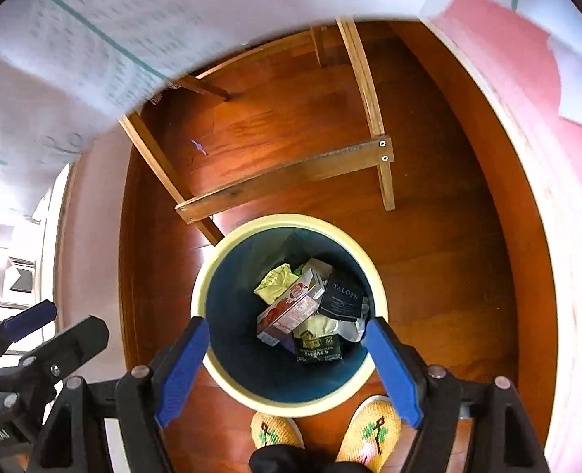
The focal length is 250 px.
Give me the range from the camera to the point at (x=388, y=285). (Unit: centimeters)
46.2

The point at (x=414, y=307) and the point at (x=351, y=287): which of them is farther from the lens?
point at (x=414, y=307)

What's the range from the camera to the point at (x=117, y=320) (centimeters)?
56.7

How far off is the point at (x=208, y=271) from whoever took this picture (centimeters)?
31.2

Distance of the point at (x=355, y=275) from the lens (centimeters)?
37.4

Using depth, how far is the point at (x=208, y=271) from the point at (x=351, y=287) (centimeters)?
20.6

What is the distance between the camera and the point at (x=98, y=251) (centimeters)?
54.9

